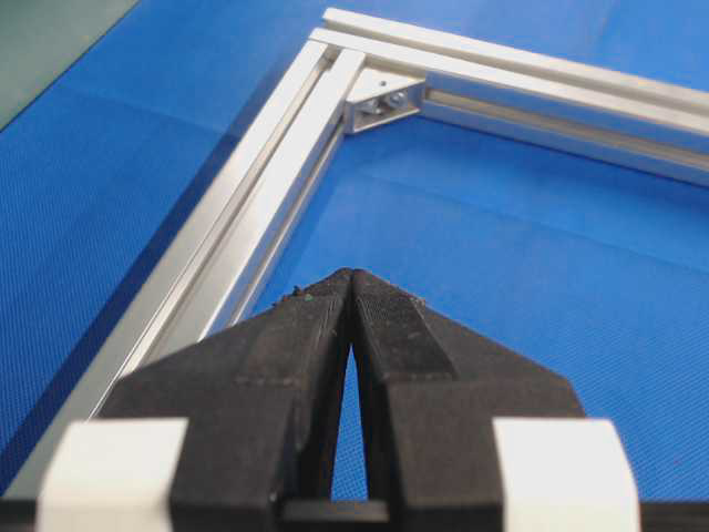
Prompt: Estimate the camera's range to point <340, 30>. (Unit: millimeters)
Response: 346

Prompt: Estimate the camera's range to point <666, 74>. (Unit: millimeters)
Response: 366

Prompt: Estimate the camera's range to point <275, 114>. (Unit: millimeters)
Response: 303

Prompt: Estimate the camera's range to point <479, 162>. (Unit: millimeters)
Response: 321

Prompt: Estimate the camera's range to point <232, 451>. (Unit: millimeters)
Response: 68

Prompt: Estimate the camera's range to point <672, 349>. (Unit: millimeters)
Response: 261

